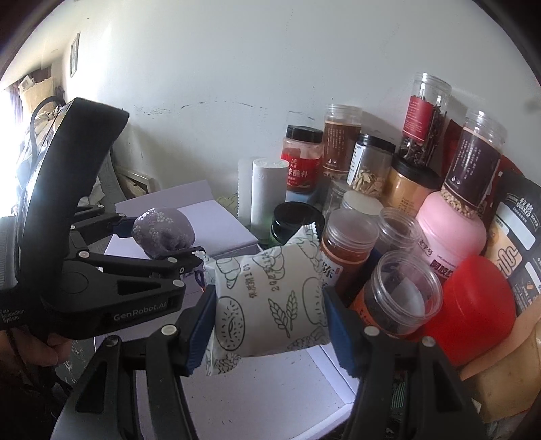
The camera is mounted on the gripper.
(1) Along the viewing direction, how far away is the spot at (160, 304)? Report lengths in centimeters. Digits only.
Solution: 10
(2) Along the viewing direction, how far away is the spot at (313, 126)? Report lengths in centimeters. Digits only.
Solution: 34
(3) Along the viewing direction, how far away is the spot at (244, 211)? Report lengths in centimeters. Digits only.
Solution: 35
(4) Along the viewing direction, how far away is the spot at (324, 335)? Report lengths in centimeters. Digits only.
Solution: 11
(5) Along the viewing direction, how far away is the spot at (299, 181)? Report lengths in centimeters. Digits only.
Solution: 35
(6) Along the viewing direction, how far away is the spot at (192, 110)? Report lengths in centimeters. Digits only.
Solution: 45
